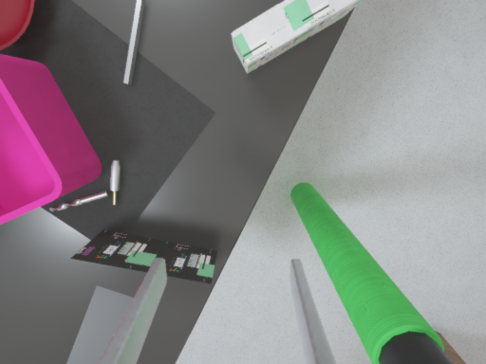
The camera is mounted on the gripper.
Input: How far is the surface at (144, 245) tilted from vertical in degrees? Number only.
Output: 0
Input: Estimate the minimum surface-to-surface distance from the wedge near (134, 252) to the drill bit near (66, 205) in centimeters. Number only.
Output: 4
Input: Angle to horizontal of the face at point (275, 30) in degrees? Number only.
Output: 0
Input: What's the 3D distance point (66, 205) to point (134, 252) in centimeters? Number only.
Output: 10
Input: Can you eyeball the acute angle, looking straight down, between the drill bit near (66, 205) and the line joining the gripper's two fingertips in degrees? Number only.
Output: 16
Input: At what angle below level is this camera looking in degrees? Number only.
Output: 76
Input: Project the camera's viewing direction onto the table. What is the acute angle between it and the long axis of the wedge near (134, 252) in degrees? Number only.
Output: 80
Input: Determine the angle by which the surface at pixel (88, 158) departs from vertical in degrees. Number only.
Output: 0
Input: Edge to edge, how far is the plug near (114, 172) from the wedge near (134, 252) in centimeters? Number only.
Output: 4
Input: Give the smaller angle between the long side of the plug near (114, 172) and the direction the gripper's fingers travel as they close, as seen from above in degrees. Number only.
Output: 83
